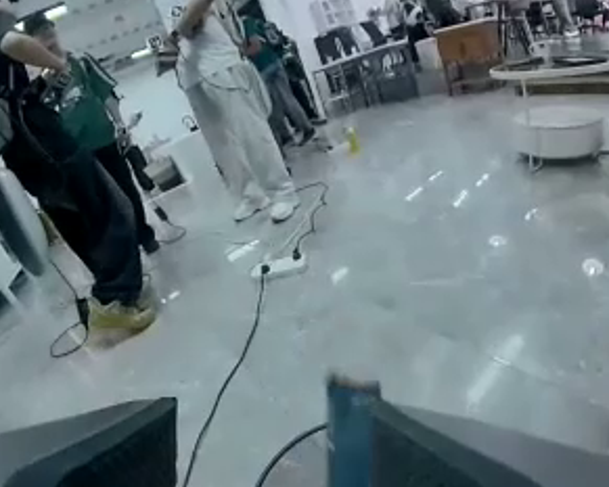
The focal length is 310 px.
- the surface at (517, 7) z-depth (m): 2.85
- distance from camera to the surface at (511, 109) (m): 2.30
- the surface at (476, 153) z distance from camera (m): 1.70
